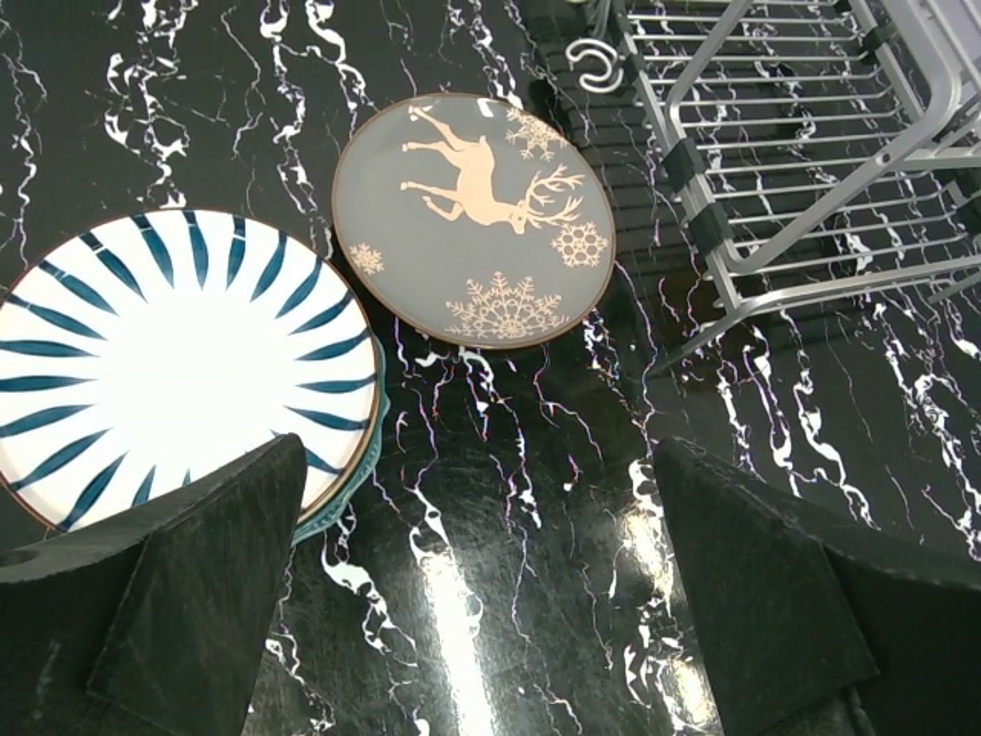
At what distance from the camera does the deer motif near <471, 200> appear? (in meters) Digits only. 0.455
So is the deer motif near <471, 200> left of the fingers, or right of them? left
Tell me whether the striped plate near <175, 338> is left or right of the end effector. left
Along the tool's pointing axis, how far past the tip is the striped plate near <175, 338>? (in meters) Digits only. 0.154
